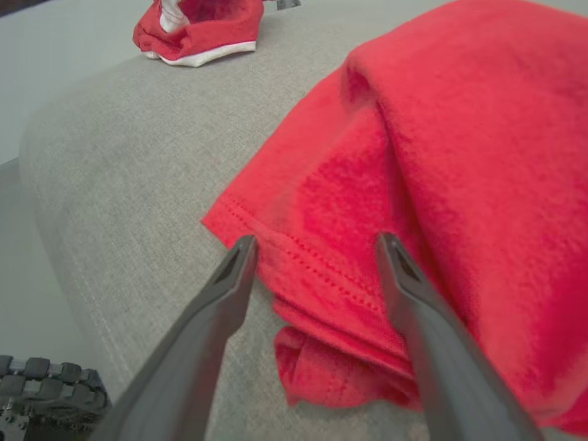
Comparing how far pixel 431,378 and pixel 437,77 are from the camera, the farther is pixel 437,77.
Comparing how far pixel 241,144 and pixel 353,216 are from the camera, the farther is pixel 241,144.
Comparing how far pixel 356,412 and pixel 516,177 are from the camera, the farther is pixel 356,412.
